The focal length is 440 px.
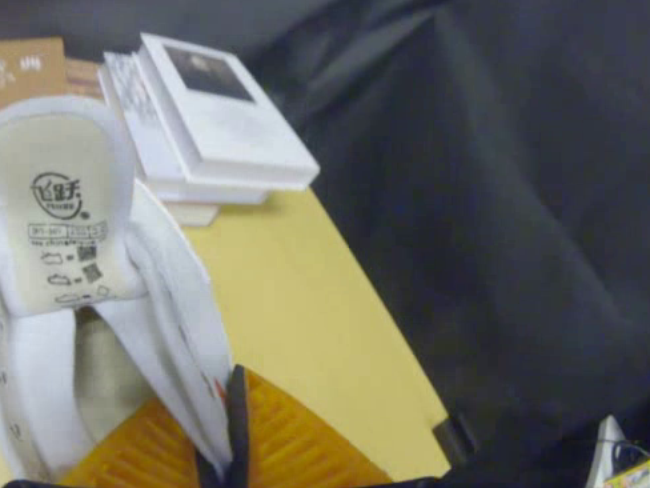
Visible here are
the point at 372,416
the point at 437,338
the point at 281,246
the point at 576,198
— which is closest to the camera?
the point at 372,416

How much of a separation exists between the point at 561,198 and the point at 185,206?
59.1 cm

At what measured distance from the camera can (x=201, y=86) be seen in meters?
0.479

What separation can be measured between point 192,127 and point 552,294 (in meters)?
0.624

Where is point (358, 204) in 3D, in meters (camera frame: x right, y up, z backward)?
(0.075, 0.095, -0.937)

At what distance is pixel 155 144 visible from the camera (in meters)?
0.398

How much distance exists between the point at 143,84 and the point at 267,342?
0.364 m

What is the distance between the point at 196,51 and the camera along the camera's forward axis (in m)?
0.558

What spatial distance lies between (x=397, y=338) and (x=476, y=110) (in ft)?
1.650

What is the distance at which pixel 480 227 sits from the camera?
75.5cm

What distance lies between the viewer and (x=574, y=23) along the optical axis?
0.596 meters

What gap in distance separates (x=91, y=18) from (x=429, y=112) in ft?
2.114

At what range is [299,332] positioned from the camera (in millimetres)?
452

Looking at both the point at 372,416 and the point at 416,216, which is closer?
the point at 372,416

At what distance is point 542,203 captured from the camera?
0.679 meters

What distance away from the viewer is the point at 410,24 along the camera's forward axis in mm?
778

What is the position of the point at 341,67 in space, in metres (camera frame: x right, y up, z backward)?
(0.047, 0.396, -0.803)

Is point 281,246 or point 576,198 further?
point 576,198

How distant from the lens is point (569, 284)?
64.7 centimetres

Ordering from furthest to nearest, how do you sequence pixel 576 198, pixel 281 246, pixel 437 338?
pixel 437 338 > pixel 576 198 > pixel 281 246

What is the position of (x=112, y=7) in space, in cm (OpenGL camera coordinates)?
(-30.7, 41.7, -51.7)

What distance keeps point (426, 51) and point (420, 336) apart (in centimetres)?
65.0

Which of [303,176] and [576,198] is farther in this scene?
[576,198]
